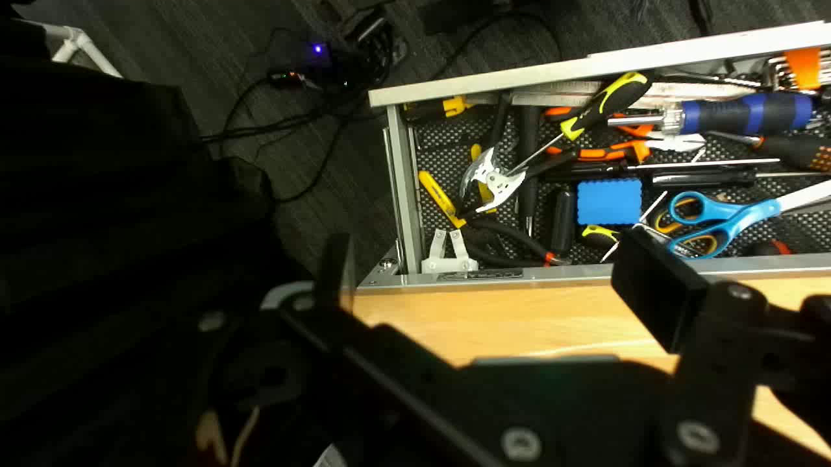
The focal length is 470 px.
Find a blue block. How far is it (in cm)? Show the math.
Pixel: (609, 202)
Edge pixels: (608, 179), (610, 224)
Size in the image = sqrt((610 - 608)^2 + (224 - 179)^2) = 45 px
True size: about 4.8 cm
Depth = focal length * true size / size in the image = 470 * 4.8 / 45 = 50.1 cm
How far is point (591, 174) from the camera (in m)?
0.500
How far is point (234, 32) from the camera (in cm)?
143.1
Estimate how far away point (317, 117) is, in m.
1.441
